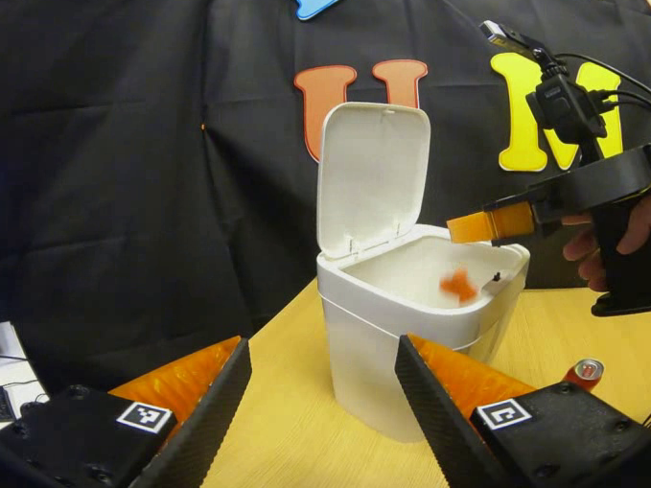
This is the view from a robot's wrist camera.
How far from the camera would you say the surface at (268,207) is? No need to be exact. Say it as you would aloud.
Seventy-eight centimetres.
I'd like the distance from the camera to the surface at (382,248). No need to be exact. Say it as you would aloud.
Thirty-nine centimetres.
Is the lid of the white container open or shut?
Open
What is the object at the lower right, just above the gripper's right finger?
It is a red drink can with a silver top.
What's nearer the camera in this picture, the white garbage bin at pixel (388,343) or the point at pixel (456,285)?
The white garbage bin.
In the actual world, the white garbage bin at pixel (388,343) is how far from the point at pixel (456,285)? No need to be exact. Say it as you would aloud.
Nineteen centimetres.
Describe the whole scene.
A white bin stands on a light wooden table in front of a black cloth hung with colourful letters. The camera's own gripper fingers, black with orange pads, are at the bottom, and a hand on the right holds another black and orange gripper near the bin. A small orange item is inside the bin.
